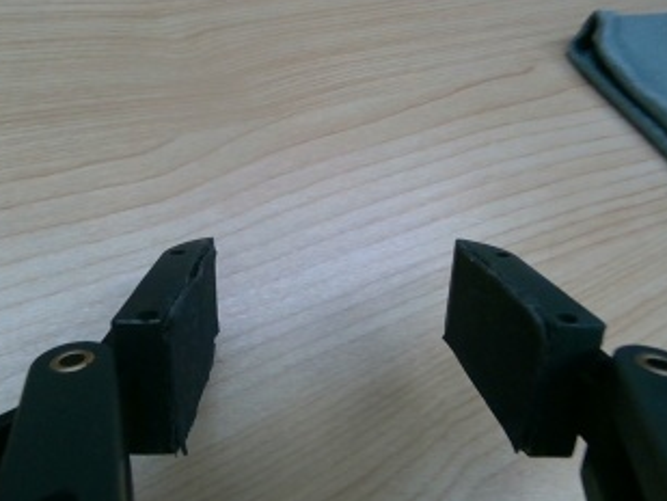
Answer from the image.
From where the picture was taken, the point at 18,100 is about 5.2 in away.
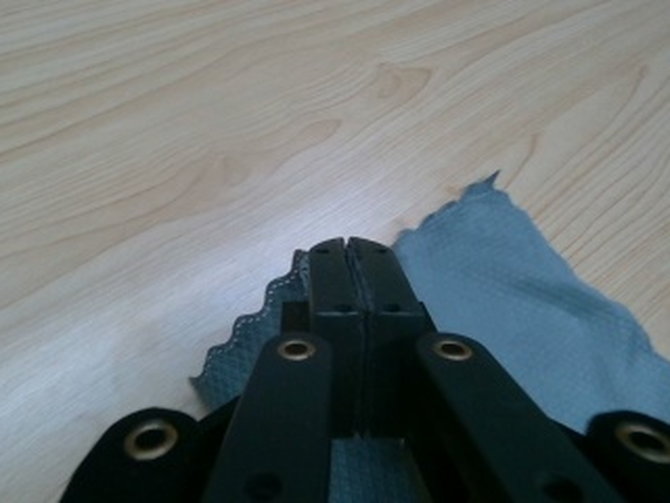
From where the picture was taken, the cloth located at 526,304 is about 7.2 in away.
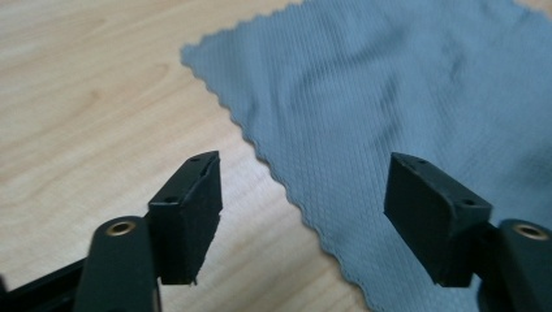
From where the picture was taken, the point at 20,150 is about 5.5 in away.
